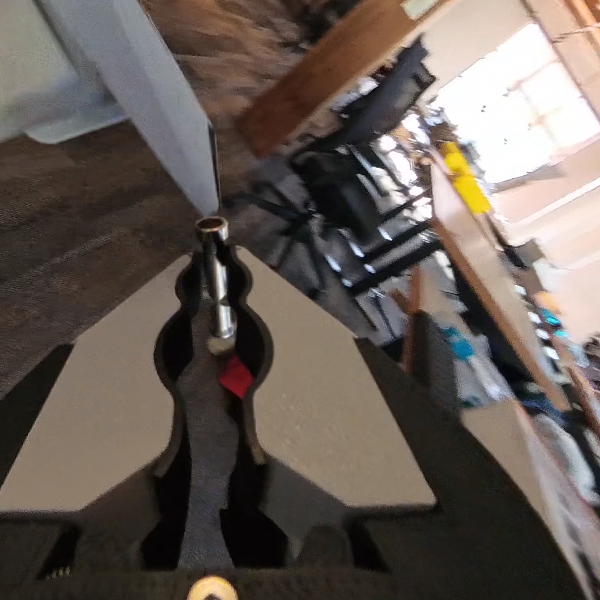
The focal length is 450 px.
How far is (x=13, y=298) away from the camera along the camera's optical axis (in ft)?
3.12

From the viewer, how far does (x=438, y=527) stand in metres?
0.07

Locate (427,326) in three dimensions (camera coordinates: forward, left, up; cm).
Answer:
(82.7, -20.7, -4.5)

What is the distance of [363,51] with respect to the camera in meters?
2.35

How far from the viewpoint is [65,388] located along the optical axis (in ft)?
0.25

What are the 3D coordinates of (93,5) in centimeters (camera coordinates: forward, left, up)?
(8.9, 4.5, 6.3)

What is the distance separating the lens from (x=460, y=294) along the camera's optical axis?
1583 millimetres

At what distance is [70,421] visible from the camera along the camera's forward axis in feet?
0.23

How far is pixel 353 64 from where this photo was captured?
93.91 inches

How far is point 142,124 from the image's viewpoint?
105 mm

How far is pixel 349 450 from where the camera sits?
0.07 m

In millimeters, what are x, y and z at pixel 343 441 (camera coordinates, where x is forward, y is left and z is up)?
(77, -6, -23)
